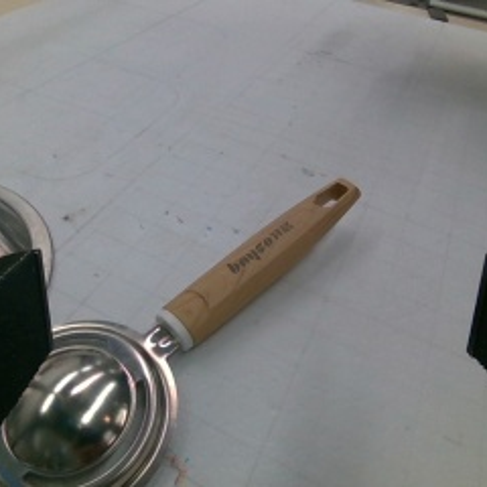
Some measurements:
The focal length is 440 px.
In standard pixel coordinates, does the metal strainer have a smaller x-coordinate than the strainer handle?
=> yes
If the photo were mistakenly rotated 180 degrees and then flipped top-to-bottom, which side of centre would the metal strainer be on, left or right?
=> right
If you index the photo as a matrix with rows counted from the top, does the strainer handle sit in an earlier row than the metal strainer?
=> yes
